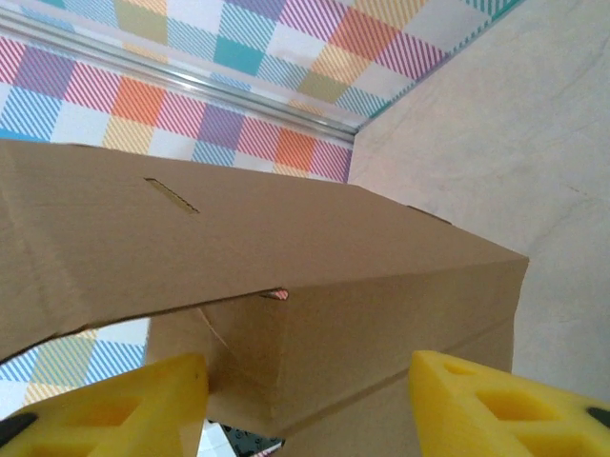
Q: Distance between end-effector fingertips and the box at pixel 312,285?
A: Approx. 2.2 cm.
